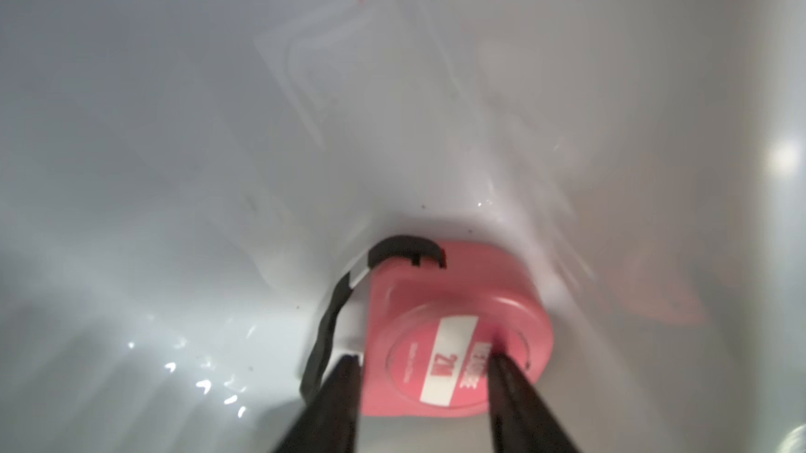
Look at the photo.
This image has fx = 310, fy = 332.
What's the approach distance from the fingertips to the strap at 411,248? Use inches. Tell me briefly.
0.4 inches forward.

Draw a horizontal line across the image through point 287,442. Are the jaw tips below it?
No.

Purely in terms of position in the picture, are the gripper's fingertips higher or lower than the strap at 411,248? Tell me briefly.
The gripper's fingertips are lower in the picture.

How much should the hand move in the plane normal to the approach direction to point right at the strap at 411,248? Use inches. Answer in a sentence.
0.2 inches to the left and 1.5 inches up should do it.

